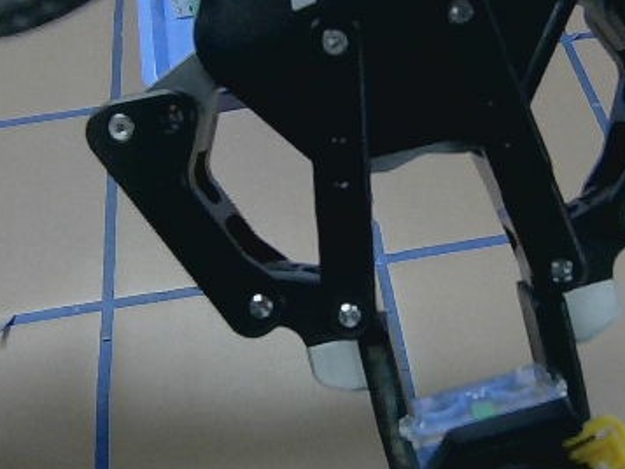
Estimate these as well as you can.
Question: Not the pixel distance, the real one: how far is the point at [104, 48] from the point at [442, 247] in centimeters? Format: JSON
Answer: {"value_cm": 43.7}

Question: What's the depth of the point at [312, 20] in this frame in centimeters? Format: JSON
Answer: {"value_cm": 17.7}

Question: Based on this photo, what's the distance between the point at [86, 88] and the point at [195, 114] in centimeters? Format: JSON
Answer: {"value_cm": 70.5}

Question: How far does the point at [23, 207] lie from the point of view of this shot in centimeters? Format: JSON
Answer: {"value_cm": 75.4}

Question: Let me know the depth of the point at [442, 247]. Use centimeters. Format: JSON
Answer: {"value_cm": 70.8}

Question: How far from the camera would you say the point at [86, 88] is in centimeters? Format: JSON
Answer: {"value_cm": 84.8}

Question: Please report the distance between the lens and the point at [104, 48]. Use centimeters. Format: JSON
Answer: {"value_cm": 88.7}

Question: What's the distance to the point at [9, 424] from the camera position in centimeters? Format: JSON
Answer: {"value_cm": 62.6}

